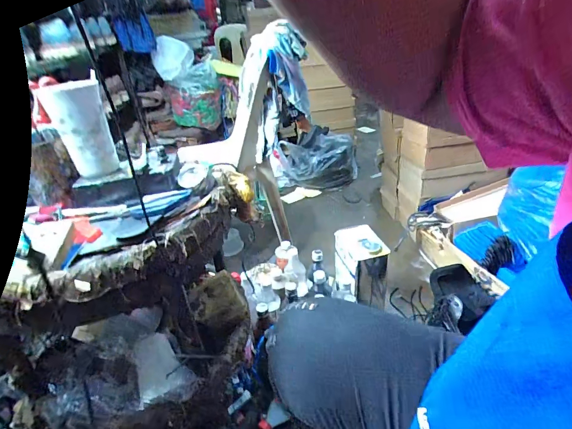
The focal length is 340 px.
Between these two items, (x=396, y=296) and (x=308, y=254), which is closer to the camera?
(x=396, y=296)

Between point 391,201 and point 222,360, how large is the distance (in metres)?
1.058

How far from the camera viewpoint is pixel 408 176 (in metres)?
1.254

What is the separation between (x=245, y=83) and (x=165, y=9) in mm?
1596

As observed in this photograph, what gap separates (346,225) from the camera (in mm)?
1533

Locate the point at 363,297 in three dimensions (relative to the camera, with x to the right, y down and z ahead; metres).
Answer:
(0.247, 0.266, 1.072)

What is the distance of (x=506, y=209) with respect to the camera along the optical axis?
2.915 ft

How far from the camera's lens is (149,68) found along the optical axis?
161.1 cm

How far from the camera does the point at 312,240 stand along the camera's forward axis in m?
1.453

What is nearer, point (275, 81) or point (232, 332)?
point (232, 332)

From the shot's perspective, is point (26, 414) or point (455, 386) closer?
point (455, 386)

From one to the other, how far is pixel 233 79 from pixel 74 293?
1.579m

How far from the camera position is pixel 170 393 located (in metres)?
0.488

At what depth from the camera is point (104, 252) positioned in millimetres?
433

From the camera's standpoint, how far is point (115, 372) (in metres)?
0.506

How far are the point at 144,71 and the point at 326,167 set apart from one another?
3.267 ft

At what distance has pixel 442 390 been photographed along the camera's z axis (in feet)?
0.571

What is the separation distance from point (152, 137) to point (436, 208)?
56.09 inches

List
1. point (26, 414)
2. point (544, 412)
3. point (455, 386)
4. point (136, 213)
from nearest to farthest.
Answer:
1. point (544, 412)
2. point (455, 386)
3. point (136, 213)
4. point (26, 414)

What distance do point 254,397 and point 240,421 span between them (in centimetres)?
5.6

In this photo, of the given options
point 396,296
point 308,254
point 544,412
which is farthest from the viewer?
point 308,254

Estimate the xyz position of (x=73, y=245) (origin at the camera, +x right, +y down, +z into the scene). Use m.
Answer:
(-0.286, 0.042, 0.451)

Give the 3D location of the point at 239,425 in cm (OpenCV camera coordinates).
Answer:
(-9.9, 44.9, 71.2)
